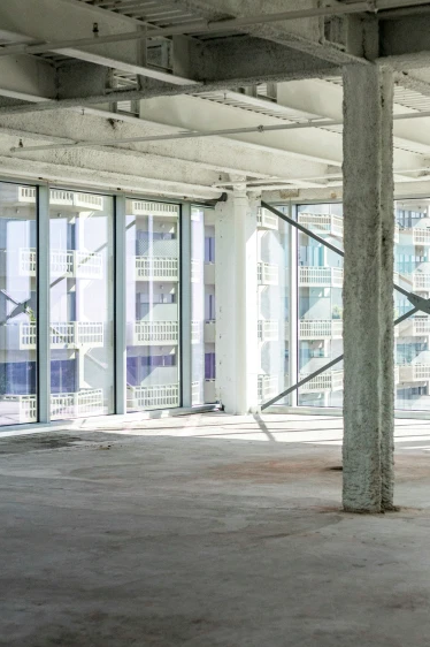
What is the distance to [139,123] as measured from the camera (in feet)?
56.1

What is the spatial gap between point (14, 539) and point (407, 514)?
4372mm

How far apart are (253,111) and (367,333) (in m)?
6.11

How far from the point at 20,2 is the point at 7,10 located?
20 centimetres

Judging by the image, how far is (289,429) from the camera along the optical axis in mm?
22093

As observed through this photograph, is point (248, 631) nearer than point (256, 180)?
Yes

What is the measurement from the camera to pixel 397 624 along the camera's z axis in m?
8.02

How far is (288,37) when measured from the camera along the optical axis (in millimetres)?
11271

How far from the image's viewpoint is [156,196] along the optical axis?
2486 centimetres

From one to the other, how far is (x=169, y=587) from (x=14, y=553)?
6.93 feet

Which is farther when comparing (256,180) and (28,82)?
(256,180)

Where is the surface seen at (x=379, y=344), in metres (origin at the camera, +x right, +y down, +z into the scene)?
(1.85, 0.24, 12.46)

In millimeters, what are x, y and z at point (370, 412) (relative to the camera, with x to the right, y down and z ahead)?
(1741, 996, 12390)

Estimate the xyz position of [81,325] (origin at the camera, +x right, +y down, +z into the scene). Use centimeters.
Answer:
(-276, 4, 2296)

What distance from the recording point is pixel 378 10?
12.3 m

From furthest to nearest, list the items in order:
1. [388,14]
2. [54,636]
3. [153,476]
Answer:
[153,476]
[388,14]
[54,636]

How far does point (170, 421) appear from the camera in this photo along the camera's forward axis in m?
23.6

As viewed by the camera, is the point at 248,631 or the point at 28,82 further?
the point at 28,82

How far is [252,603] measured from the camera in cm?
865

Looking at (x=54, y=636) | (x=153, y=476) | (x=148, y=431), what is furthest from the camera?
(x=148, y=431)

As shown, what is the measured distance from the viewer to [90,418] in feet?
75.9

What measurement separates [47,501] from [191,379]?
1225 centimetres

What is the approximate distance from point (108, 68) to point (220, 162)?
6.84 metres
